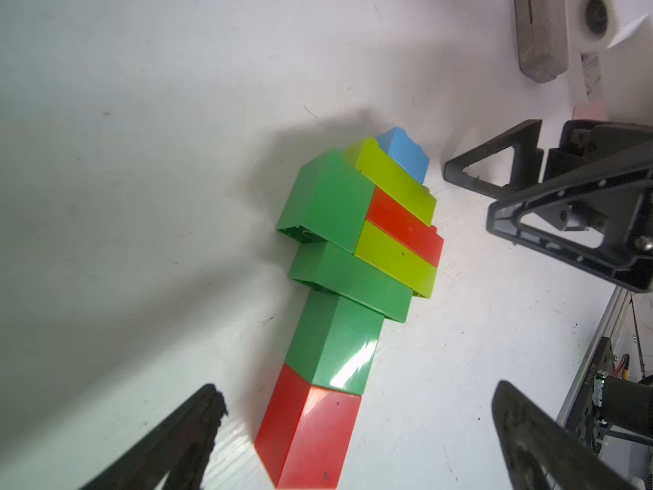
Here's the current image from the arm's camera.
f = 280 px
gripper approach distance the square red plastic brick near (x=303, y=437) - 0.3 inches
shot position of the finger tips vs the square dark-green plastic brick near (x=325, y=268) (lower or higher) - lower
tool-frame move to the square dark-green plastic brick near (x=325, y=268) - left: 0.6 inches; up: 0.8 inches; forward: 1.8 inches
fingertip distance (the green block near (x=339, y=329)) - 1.5 inches
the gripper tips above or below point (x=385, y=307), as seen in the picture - below
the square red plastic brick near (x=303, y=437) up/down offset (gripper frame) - down: 1.4 inches
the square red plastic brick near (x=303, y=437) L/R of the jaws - left
